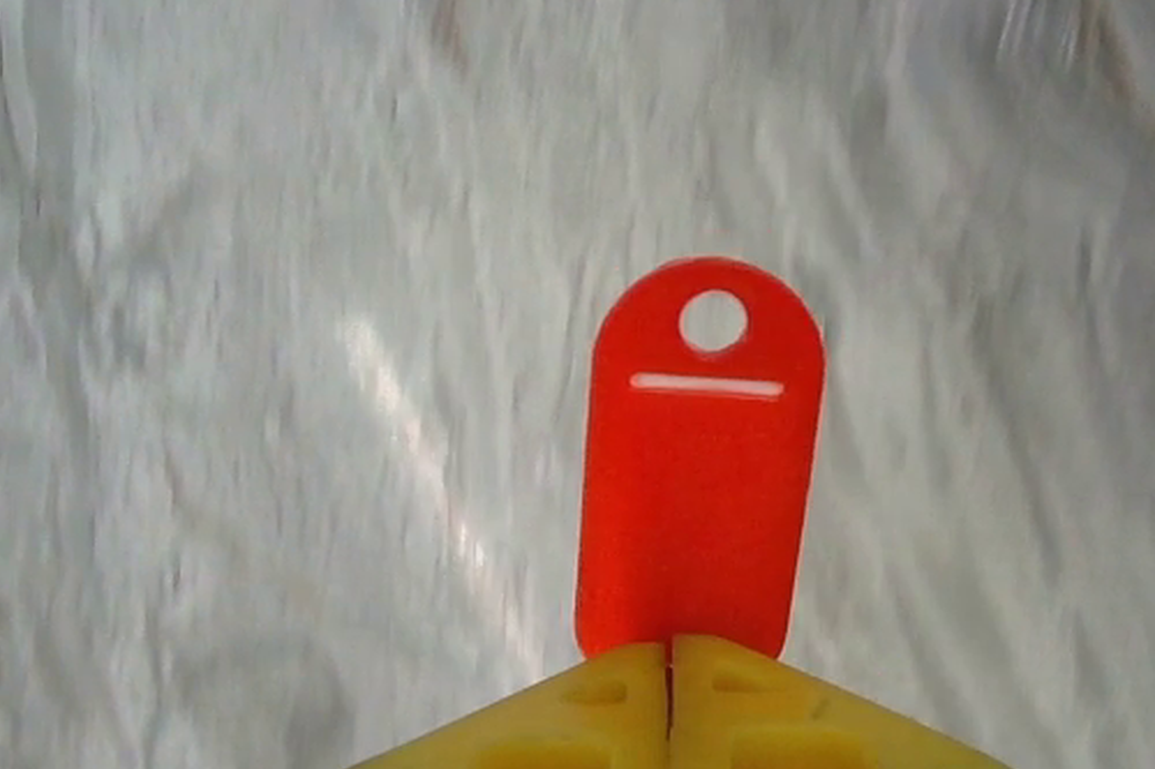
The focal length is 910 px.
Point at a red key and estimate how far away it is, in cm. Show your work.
Pixel: (698, 483)
Opposite edges: (585, 451), (813, 470)
Size in the image = √((813 − 585)² + (470 − 451)²) = 229 px
Actual size ≈ 2.2 cm
Depth = focal length × actual size ÷ size in the image = 910 × 2.2 ÷ 229 = 8.7 cm
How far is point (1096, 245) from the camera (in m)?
0.145
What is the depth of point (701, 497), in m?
0.088
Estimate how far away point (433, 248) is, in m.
0.170
